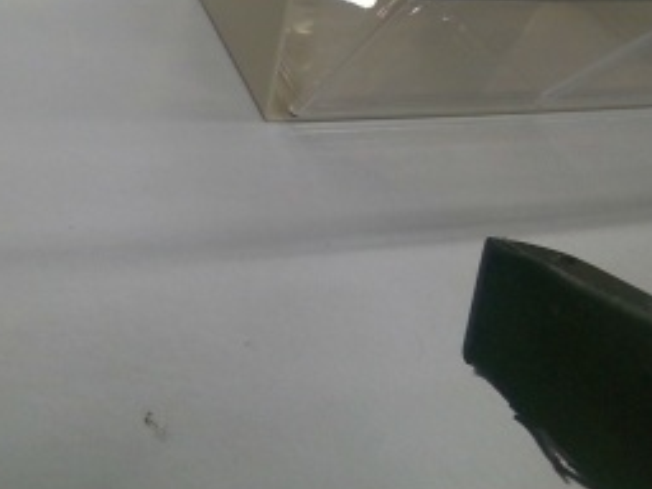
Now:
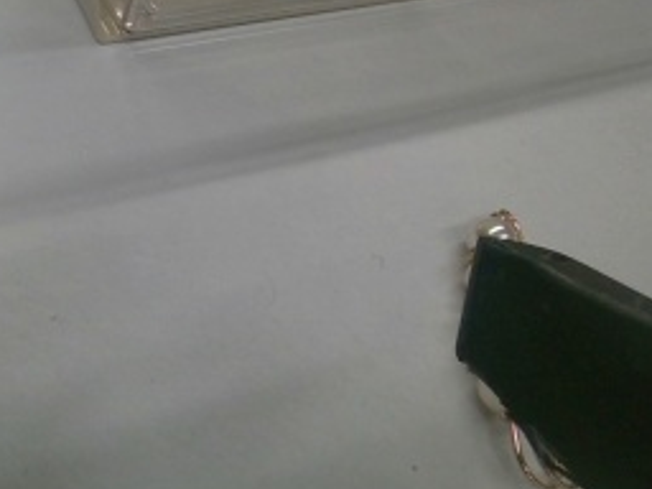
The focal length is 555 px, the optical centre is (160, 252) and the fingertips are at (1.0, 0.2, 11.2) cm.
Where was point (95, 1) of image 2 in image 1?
[272, 86]
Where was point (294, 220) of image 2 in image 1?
[433, 291]
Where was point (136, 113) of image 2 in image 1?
[298, 184]
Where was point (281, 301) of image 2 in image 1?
[426, 357]
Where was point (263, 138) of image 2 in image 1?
[404, 219]
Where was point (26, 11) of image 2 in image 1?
[205, 87]
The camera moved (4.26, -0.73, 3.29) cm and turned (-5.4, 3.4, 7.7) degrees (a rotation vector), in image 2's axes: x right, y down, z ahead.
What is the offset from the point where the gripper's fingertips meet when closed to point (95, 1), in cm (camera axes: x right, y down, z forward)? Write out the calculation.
Match in image 1: (272, 86)
Lens distortion: small
Corrected for the turn = (272, 86) rotated by (5.4, -3.4, -7.7) degrees = (214, 17)
Disparity in x = 214 − 95 = 119 px
Pixels from centre = 214 − 160 = 54 px
Depth = (focal length × move right − pixels from centre × move ahead) / disparity = (555 × 4.26 − 54 × 3.29) / 119 = (2364.3 − 177.66) / 119 = 2186.64 / 119 = 18.4 cm
Right of the camera = (x − centre x) × depth / focal length = (95 − 160) × 18.4 / 555 = -2.2 cm
Down from the camera = (y − centre y) × depth / focal length = (1 − 252) × 18.4 / 555 = -8.3 cm
Offset = (right, down, depth) − fingertips = (-2.2, -8.3, 18.4) − (1.0, 0.2, 11.2) = (-3.2, -8.5, 7.2) cm
Between the fingers? no
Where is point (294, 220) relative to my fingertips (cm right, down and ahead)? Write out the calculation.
Match in image 1: (433, 291)
Lens distortion: small
Corrected for the turn = (433, 291) rotated by (5.4, -3.4, -7.7) degrees = (393, 205)
Disparity in x = 393 − 294 = 99 px
Pixels from centre = 393 − 160 = 233 px
Depth = (focal length × move right − pixels from centre × move ahead) / disparity = (555 × 4.26 − 233 × 3.29) / 99 = (2364.3 − 766.57) / 99 = 1597.73 / 99 = 16.1 cm
Right of the camera = (x − centre x) × depth / focal length = (294 − 160) × 16.1 / 555 = 3.9 cm
Down from the camera = (y − centre y) × depth / focal length = (220 − 252) × 16.1 / 555 = -0.9 cm
Offset = (right, down, depth) − fingertips = (3.9, -0.9, 16.1) − (1.0, 0.2, 11.2) = (2.9, -1.1, 4.9) cm
Between the fingers? no
